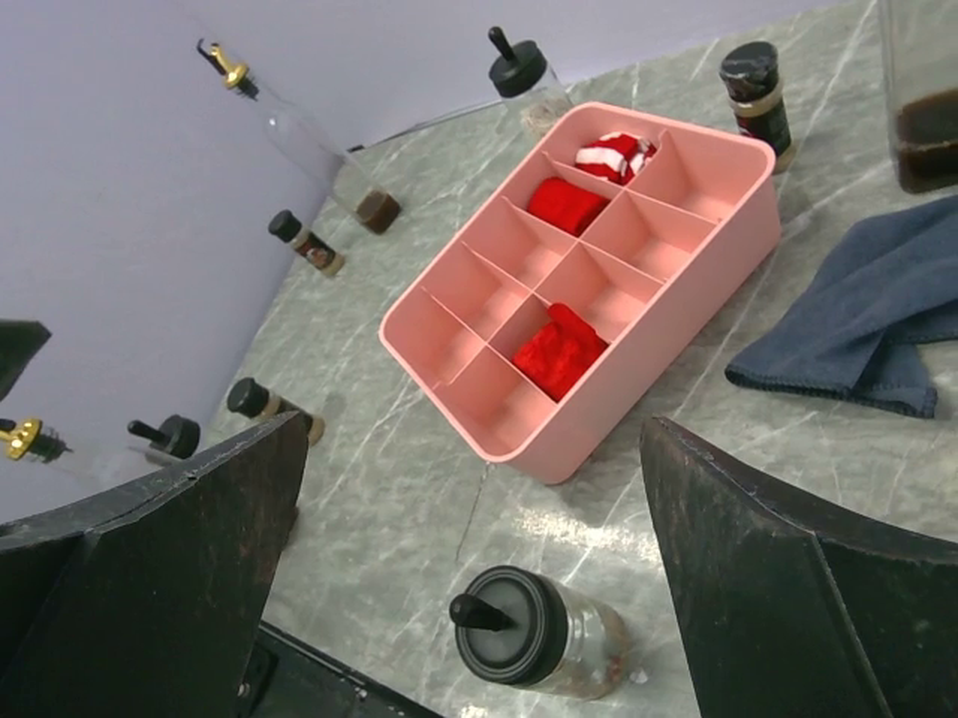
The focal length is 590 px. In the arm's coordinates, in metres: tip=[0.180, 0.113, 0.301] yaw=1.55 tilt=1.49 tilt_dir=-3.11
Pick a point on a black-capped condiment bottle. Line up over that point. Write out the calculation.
Black-capped condiment bottle: pixel (750, 75)
Spot straight below the gripper: (758, 618)
Error right in the image ≈ 0.104 m
Error up in the image ≈ 0.350 m
Image right, in the arm's axes = (cos(yaw), sin(yaw)) = (cos(1.55), sin(1.55)) = (0.021, 1.000)
Image up, in the arm's axes = (-sin(yaw), cos(yaw)) = (-1.000, 0.021)
Move = error right · image right + error up · image up = 0.104 · (0.021, 1.000) + 0.350 · (-1.000, 0.021) = (-0.348, 0.111) m
Target = tip + move = (0.180, 0.113) + (-0.348, 0.111) = (-0.168, 0.224) m
Distance to move = √((-0.348)² + 0.111²) = 0.365 m
Lined up already (within 0.02 m)? 0.365 ≥ 0.02, so no
